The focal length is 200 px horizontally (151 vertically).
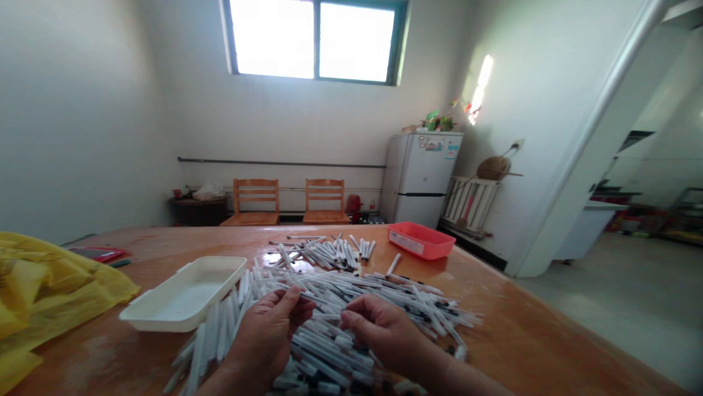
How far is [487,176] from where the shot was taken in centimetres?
196.2

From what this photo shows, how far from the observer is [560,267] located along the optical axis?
220.0 centimetres

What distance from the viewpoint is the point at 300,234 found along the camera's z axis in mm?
769

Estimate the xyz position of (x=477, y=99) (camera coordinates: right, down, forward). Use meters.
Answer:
(1.221, -1.273, 2.092)

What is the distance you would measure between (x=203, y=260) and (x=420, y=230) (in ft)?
2.337

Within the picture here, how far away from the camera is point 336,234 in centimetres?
79.4

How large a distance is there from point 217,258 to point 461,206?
2372 mm

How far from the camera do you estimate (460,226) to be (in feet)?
7.435

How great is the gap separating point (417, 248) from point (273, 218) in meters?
1.567

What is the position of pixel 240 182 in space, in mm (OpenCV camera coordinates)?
(-1140, -214, 1946)

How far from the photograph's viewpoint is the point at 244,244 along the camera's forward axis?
646 millimetres

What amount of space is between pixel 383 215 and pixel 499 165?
1.320 meters

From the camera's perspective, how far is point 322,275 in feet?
1.517

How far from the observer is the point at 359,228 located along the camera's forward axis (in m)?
0.912

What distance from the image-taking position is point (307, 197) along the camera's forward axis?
2220mm

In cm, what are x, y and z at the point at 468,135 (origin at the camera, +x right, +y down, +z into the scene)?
(123.2, -86.8, 223.0)

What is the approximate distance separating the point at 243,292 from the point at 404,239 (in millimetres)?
489

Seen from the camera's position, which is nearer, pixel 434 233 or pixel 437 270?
pixel 437 270

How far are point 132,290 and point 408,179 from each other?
6.859 feet
